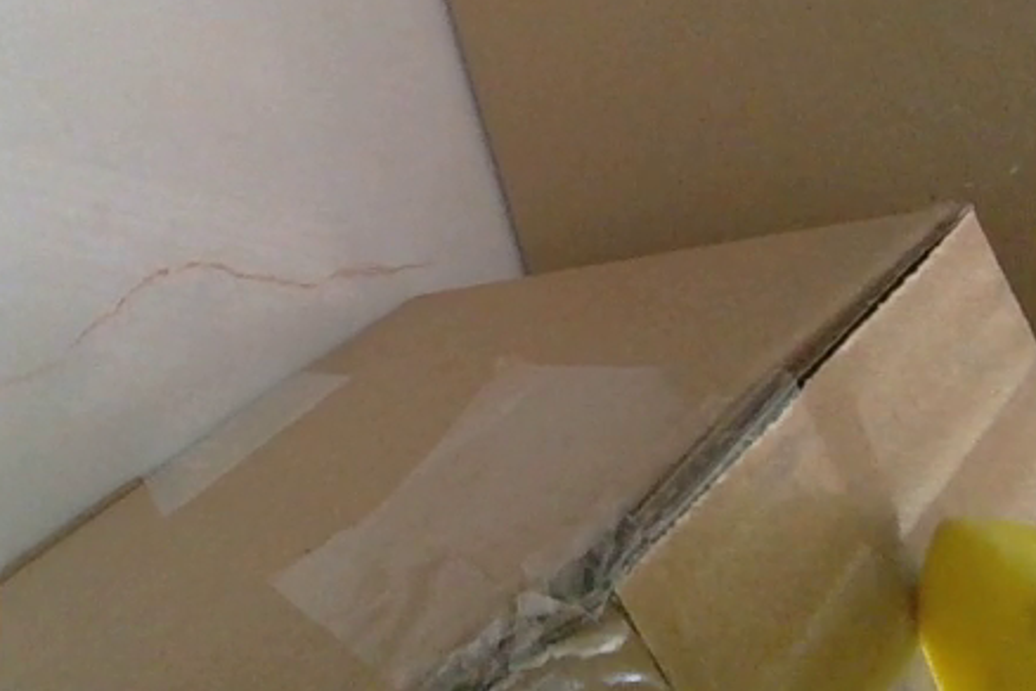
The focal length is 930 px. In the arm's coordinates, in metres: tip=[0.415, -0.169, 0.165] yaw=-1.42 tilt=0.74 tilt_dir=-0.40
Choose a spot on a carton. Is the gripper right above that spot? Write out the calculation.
Carton: at (386, 441)
Where the gripper would land: (449, 572)
Gap right in the picture ≈ 0.013 m (measured in the arm's xy plane; from this camera angle, the point appears left of the landing spot)
Gap up in the picture ≈ 0.010 m
Picture right, in the arm's axes = (cos(yaw), sin(yaw)) = (cos(-1.42), sin(-1.42)) = (0.150, -0.989)
Picture up, in the arm's axes = (-sin(yaw), cos(yaw)) = (0.989, 0.150)
Move = gap right × picture right + gap up × picture up = 0.013 × (0.150, -0.989) + 0.010 × (0.989, 0.150) = (0.012, -0.011) m
Goal = tip + move = (0.415, -0.169) + (0.012, -0.011) = (0.427, -0.180) m
Length of the move = √(0.012² + (-0.011)²) = 0.016 m
Lined up (within 0.02 m)? 0.016 < 0.02, so yes
